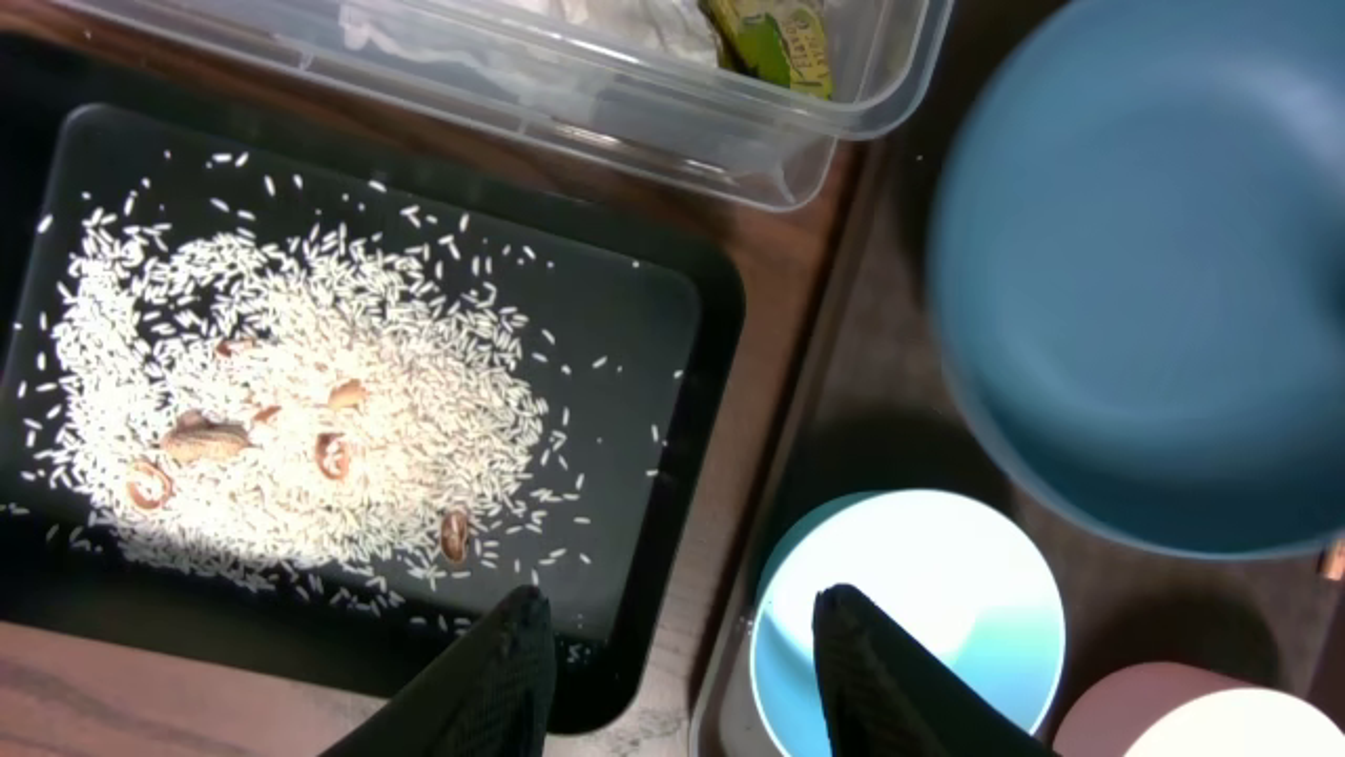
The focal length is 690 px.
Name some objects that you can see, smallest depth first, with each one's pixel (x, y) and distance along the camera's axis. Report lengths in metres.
- clear plastic container: [541, 80], 0.217 m
- brown nut: [148, 486], 0.262 m
- brown nut: [204, 440], 0.263 m
- brown nut: [352, 394], 0.267 m
- brown nut: [333, 451], 0.268 m
- brown nut: [454, 528], 0.275 m
- black tray: [650, 318], 0.278 m
- blue bowl: [953, 570], 0.289 m
- blue bowl: [1137, 268], 0.297 m

